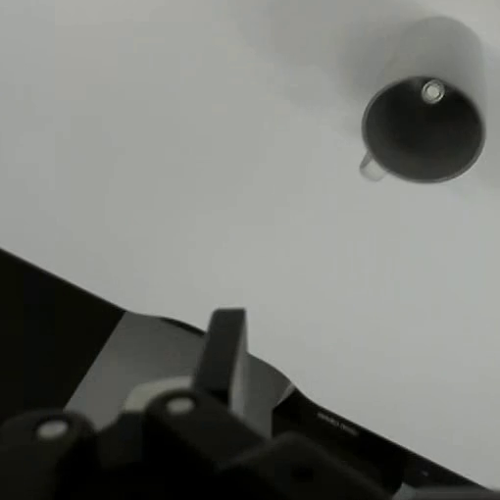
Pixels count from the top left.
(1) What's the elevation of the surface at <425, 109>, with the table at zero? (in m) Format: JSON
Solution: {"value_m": 0.127}
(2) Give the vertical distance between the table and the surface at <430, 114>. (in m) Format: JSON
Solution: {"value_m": 0.128}
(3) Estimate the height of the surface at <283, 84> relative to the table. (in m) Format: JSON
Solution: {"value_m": 0.000}
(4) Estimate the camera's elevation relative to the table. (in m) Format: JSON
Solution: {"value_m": 0.564}
